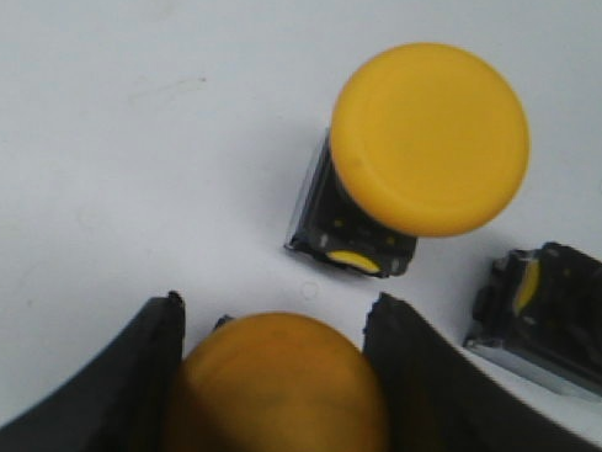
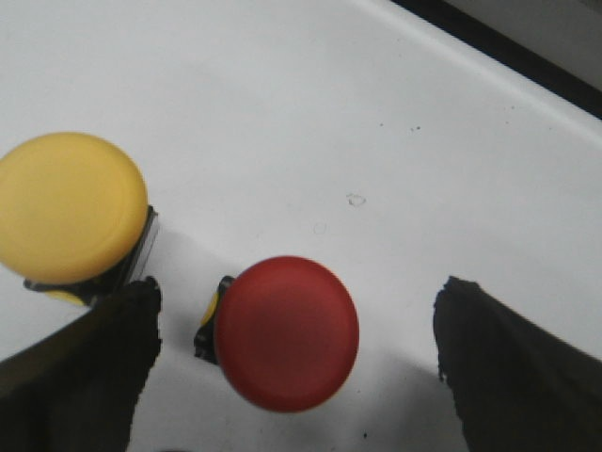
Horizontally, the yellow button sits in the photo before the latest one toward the right.
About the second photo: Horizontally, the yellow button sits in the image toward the left.
